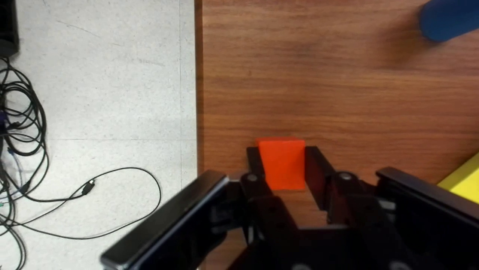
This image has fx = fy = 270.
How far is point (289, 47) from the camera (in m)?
0.20
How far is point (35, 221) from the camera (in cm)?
96.7
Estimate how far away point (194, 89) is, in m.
0.93
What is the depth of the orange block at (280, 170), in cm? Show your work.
Real size ≈ 3.2 cm
Endpoints: (280, 137), (281, 189)
Size in pixels = √((281 - 280)² + (189 - 137)²) = 52 px
Distance from the camera = focal length · real size / size in pixels = 270 · 3.2 / 52 = 16.6 cm
